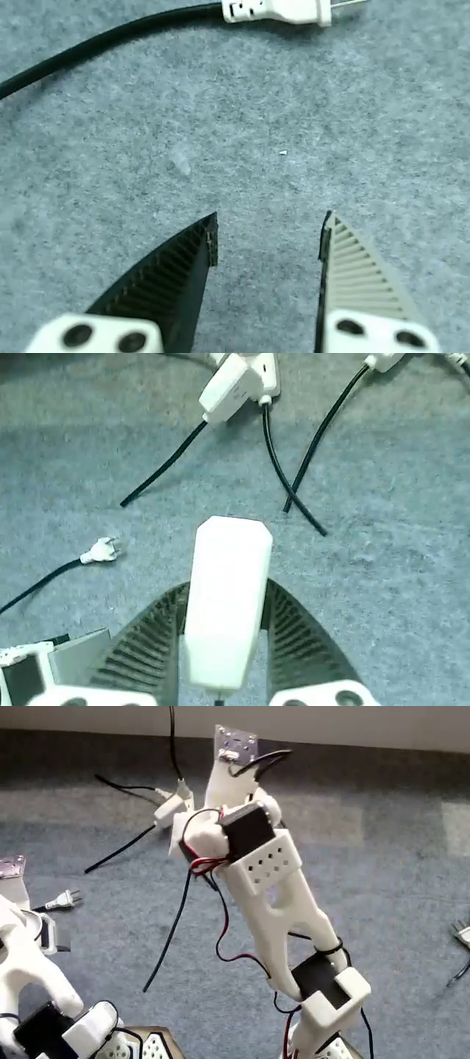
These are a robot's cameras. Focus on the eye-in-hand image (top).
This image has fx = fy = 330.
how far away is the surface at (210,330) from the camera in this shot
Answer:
18.0 centimetres
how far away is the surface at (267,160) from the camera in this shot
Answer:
14.6 centimetres
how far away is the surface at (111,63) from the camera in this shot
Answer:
13.7 centimetres
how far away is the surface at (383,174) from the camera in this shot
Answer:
14.4 centimetres
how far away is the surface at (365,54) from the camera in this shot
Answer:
12.9 centimetres
